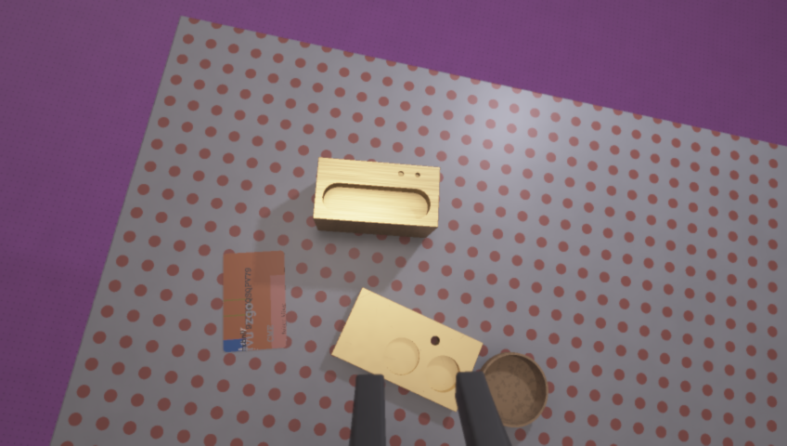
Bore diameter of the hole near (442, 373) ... 31 millimeters
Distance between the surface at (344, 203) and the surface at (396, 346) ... 134 millimeters
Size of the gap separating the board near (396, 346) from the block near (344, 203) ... 50 millimeters
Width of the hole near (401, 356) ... 32 millimeters
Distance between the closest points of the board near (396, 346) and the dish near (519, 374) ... 7 millimeters
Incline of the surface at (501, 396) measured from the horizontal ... 0°
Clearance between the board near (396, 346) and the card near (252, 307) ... 40 millimeters
